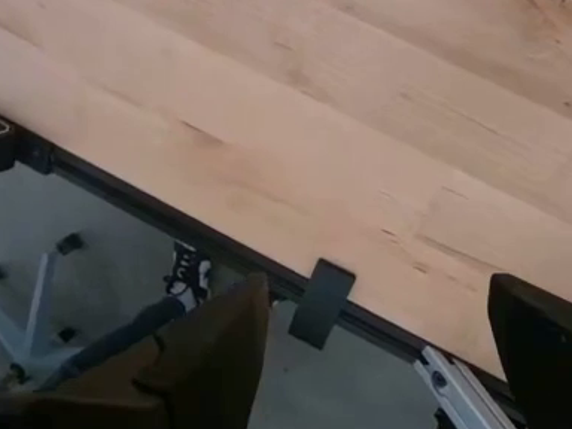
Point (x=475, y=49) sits 22.1 centimeters from the camera.
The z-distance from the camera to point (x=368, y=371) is 124.4 centimeters.
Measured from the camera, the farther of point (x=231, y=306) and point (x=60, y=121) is point (x=60, y=121).
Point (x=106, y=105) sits 30.8 centimeters from the camera.
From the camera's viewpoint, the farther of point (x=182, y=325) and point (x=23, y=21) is point (x=23, y=21).
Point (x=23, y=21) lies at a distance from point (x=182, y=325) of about 30.1 centimeters.
